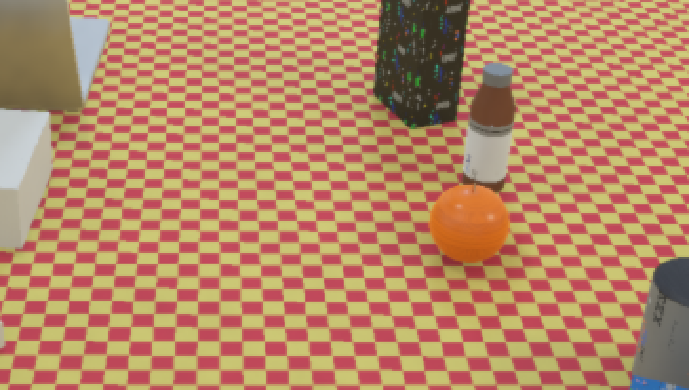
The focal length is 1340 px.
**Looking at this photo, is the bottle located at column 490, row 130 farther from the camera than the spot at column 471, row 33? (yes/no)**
No.

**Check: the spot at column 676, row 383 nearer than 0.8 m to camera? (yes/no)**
No.

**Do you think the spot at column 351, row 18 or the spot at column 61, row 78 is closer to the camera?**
The spot at column 61, row 78.

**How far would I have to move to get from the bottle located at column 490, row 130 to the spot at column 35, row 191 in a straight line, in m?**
0.47 m.

